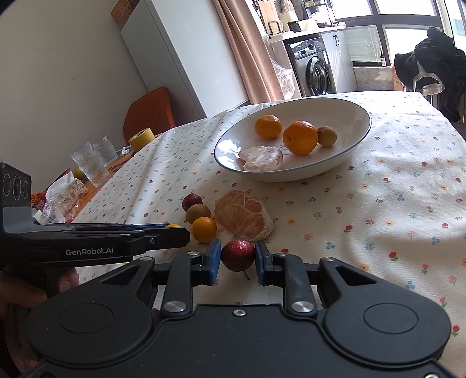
How wide does the hand have to open to take the pinkish plastic-wrapped fruit at 240,211 (inches)? -> About 1.6 inches.
How far would I have to move to get from the pinkish plastic-wrapped fruit at 240,211 to the little tan-brown round fruit at 326,134 in a straight line (inches)? -> The distance is about 5.6 inches.
Work out how far the small dark red round fruit at 238,253 is from the camera's viewpoint. Measure in inches. -> Estimated at 4.8 inches.
